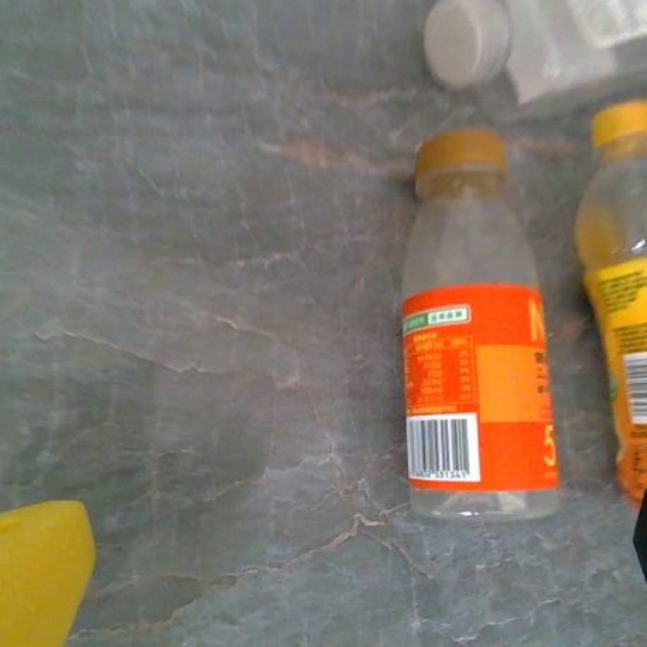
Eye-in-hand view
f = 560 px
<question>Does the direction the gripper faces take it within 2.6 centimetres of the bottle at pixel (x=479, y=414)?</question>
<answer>no</answer>
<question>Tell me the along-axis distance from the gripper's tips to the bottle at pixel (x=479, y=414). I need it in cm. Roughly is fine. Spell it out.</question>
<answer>nine centimetres</answer>
